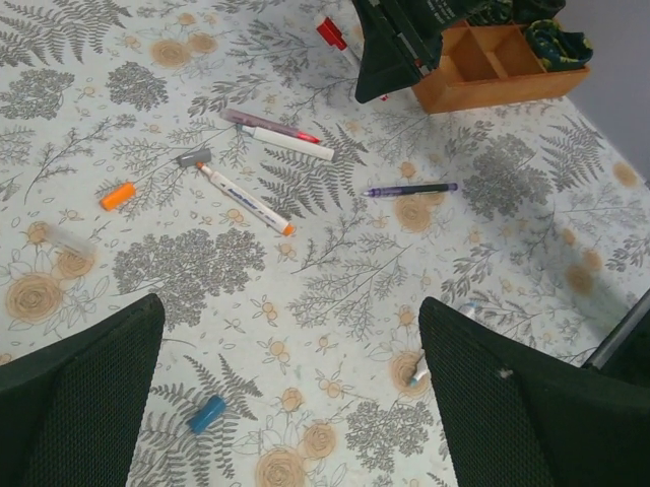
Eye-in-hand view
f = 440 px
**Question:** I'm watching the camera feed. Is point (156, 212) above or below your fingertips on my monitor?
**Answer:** Above.

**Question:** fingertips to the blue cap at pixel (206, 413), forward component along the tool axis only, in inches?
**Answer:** 1.4 in.

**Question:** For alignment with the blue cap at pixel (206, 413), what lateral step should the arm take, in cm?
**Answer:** 6.9 cm left.

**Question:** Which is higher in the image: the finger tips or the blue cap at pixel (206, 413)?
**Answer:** The finger tips.

